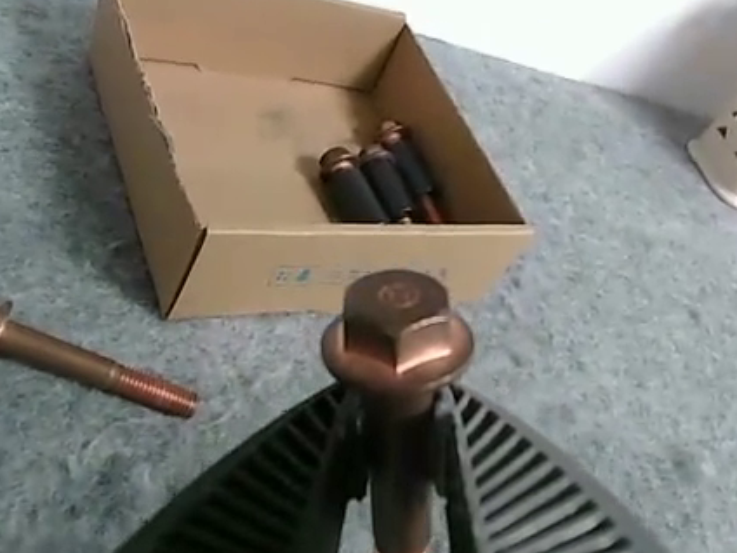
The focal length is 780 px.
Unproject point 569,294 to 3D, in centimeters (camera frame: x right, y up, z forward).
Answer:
(10.6, -1.0, 40.8)

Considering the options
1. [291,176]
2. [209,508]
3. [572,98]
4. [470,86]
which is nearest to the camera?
[209,508]

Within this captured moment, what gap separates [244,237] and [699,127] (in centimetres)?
50.5

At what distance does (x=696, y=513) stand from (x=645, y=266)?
0.16 metres

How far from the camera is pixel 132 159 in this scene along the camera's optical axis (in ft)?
1.02

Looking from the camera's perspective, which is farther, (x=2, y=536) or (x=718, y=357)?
(x=718, y=357)

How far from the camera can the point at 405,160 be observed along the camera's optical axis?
389 mm

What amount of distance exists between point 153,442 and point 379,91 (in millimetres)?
244

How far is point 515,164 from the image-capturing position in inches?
18.46

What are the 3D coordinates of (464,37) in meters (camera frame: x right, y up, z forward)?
(0.067, 0.165, 0.537)

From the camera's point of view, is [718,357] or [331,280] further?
[718,357]

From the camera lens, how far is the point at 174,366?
0.922 feet

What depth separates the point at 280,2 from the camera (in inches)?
14.75

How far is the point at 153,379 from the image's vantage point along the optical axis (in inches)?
10.48

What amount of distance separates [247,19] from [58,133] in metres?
0.10

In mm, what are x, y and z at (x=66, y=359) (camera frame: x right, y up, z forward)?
(-95, -26, 256)

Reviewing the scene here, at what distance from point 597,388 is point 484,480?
283mm

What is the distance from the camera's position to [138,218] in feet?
1.01

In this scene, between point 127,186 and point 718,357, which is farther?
point 718,357

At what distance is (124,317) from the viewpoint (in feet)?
0.94

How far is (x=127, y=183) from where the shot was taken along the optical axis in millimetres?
319

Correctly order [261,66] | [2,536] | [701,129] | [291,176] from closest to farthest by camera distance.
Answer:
[2,536], [291,176], [261,66], [701,129]

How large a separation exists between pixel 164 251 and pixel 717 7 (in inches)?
18.93
